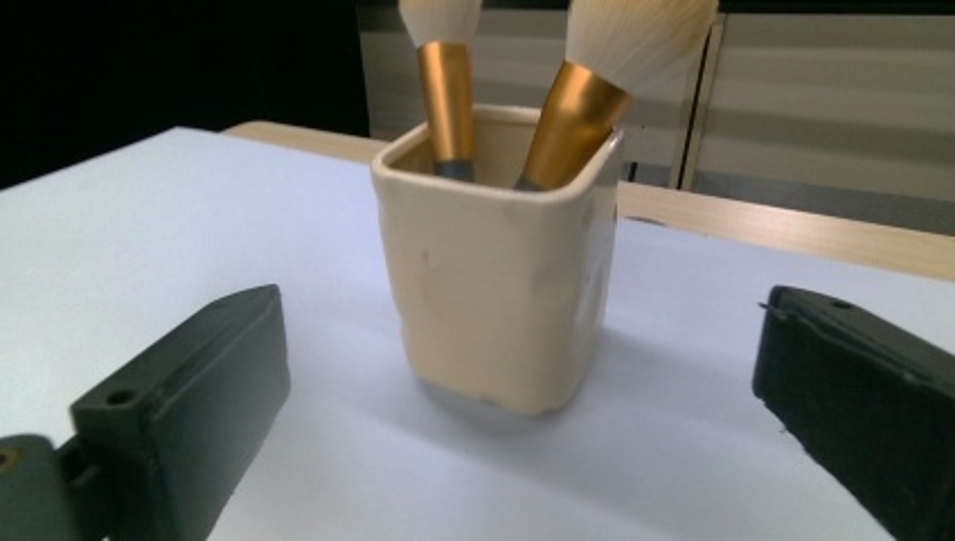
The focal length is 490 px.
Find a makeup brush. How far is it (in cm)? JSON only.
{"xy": [634, 39], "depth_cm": 16.3}
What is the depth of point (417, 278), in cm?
18.5
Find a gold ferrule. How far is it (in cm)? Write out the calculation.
Pixel: (442, 59)
Opposite edges: (442, 44), (453, 159)
Size in the image = sqrt((453 - 442)^2 + (159 - 44)^2) = 116 px
Real size: about 4.4 cm
Depth = focal length * real size / size in the image = 490 * 4.4 / 116 = 18.6 cm
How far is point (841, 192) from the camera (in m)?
1.327
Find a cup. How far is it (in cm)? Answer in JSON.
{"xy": [498, 253], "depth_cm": 16.1}
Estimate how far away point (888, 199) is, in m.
1.273
